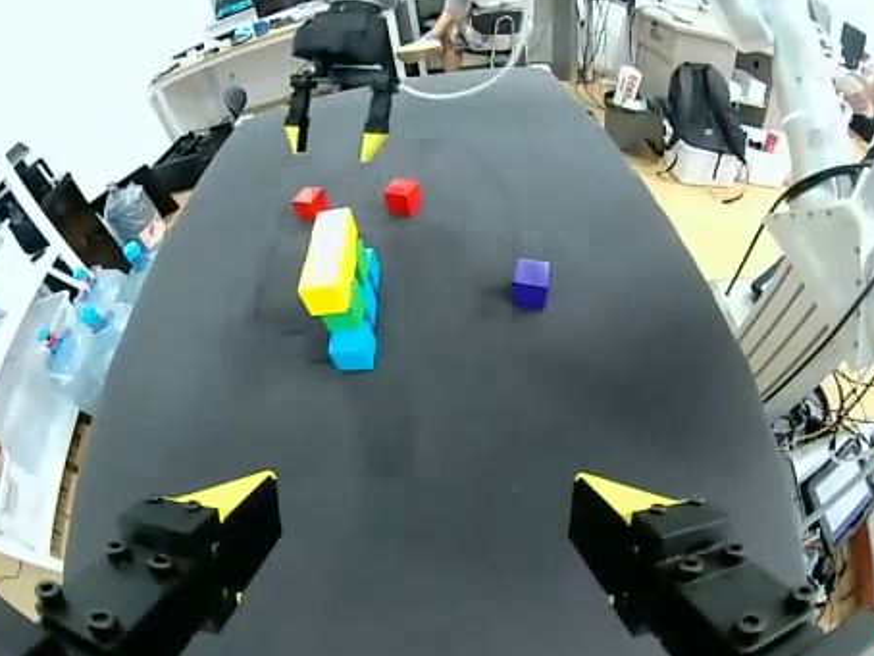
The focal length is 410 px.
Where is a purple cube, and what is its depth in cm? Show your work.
Position in the image: (530, 285)
Edges: (528, 308), (533, 260)
Size in pixels = √((533 − 528)² + (308 − 260)²) = 48 px
Actual size ≈ 4.2 cm
Distance from the camera = focal length × actual size ÷ size in pixels = 410 × 4.2 ÷ 48 = 35.9 cm
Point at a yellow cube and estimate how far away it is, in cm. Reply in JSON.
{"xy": [330, 270], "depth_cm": 28.7}
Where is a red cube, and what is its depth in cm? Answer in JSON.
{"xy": [401, 197], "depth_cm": 43.1}
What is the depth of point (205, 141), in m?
2.150
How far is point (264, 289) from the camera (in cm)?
41.7
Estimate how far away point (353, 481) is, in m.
0.284
